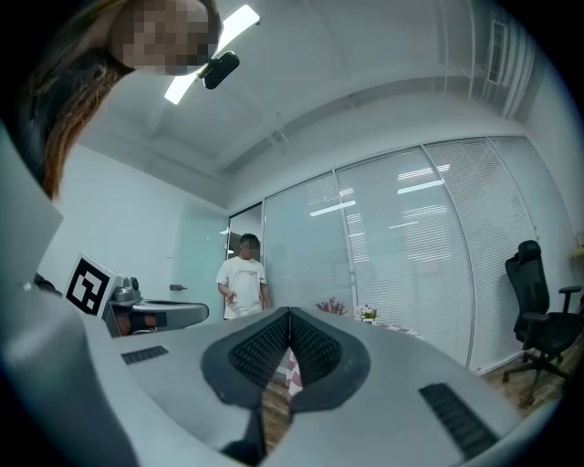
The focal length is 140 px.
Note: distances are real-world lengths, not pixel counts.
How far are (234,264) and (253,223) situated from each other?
830 mm

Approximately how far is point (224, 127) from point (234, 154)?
506mm

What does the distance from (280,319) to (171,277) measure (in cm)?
205.9

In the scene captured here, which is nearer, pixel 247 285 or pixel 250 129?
pixel 247 285

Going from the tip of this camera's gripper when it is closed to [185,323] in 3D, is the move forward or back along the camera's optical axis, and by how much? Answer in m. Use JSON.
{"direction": "forward", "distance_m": 0.039}

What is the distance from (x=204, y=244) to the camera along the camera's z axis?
1900 millimetres

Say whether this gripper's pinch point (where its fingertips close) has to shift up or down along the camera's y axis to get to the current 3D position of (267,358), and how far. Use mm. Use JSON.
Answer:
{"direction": "down", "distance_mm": 25}

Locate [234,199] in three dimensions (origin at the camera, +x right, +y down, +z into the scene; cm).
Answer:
(-109.8, -72.3, 245.5)

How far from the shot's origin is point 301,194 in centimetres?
166.0

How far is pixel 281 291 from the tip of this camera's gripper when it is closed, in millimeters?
1498

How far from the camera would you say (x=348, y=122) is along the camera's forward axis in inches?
61.55

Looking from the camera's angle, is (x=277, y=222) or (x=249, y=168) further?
(x=249, y=168)

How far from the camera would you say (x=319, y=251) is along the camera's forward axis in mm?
1374

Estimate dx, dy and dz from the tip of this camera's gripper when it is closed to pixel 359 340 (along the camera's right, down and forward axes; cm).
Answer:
(4.0, -0.1, -5.1)

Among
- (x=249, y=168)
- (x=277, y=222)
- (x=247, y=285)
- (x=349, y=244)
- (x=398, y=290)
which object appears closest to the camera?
(x=398, y=290)

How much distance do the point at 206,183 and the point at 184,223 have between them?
96.7 cm

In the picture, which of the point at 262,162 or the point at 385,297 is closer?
the point at 385,297

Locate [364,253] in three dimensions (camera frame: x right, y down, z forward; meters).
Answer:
(0.645, 0.140, 1.142)

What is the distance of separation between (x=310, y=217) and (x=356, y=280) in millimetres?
804

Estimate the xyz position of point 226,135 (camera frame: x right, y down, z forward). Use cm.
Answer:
(-114.3, -178.9, 196.4)

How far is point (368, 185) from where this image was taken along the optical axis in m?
1.254

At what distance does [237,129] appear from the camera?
75.31 inches

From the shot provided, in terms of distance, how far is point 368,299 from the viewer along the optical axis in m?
1.027

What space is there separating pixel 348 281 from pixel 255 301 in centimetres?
95.2

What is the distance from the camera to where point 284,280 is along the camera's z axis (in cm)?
150.7

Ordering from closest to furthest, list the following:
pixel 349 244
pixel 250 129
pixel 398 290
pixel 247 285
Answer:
pixel 398 290 → pixel 349 244 → pixel 247 285 → pixel 250 129

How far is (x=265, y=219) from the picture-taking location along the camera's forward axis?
187.4cm
